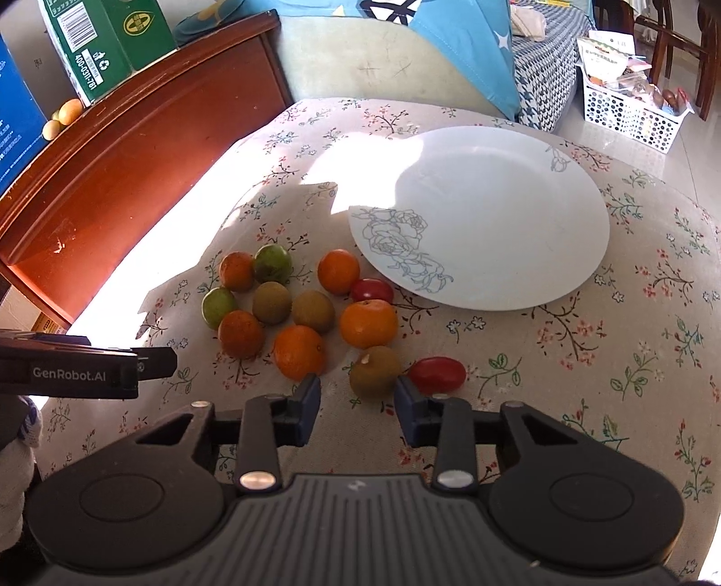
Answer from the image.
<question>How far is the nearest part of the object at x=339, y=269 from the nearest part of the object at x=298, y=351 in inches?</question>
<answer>1.4</answer>
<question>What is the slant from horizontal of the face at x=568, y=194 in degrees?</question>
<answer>18</answer>
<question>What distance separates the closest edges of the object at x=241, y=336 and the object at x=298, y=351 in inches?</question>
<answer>0.9</answer>
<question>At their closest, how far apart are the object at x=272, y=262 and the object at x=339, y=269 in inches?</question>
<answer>1.0</answer>
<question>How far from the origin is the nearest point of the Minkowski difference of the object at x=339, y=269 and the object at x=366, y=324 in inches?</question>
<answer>1.0</answer>
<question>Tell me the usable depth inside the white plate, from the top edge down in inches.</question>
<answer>0.5</answer>
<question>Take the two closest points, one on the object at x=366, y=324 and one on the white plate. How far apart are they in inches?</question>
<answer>0.8</answer>
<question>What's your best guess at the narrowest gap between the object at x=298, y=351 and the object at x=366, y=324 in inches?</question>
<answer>0.4</answer>
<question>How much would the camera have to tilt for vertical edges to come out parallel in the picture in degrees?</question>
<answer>54</answer>
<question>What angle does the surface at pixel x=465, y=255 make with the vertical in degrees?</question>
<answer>85</answer>
